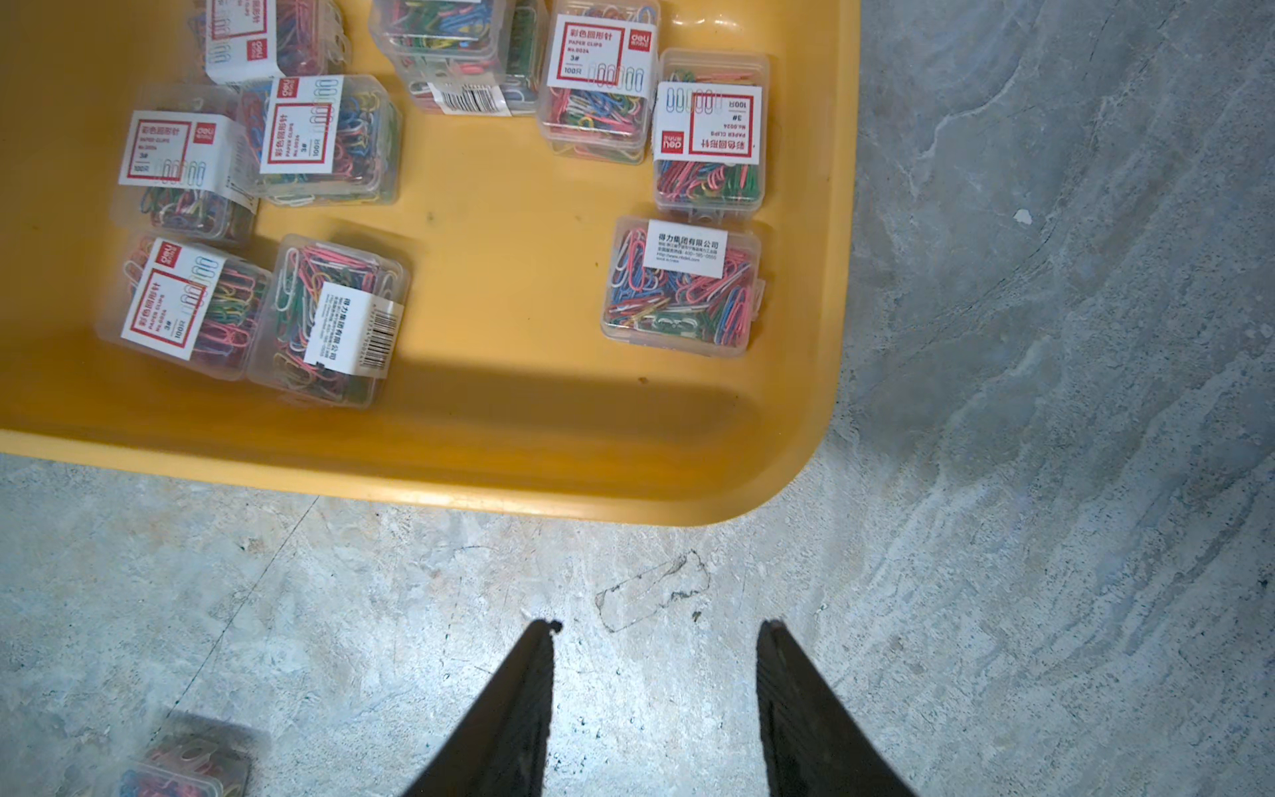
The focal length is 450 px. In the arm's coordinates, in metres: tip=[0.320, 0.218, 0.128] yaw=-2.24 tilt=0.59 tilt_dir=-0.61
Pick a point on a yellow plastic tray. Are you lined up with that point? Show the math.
Yellow plastic tray: at (524, 416)
Where the gripper would land: (659, 540)
Offset right in the image: about -0.067 m
Offset up in the image: about 0.056 m
Image right, in the arm's axes = (cos(yaw), sin(yaw)) = (cos(-2.24), sin(-2.24)) = (-0.620, -0.784)
Image up, in the arm's axes = (-sin(yaw), cos(yaw)) = (0.784, -0.620)
Move = offset right * image right + offset up * image up = -0.067 * (-0.620, -0.784) + 0.056 * (0.784, -0.620) = (0.085, 0.018) m
Target = tip + move = (0.320, 0.218) + (0.085, 0.018) = (0.405, 0.236) m
Distance to move = sqrt(0.085^2 + 0.018^2) = 0.087 m
Lined up (within 0.02 m)? 0.087 >= 0.02, so no
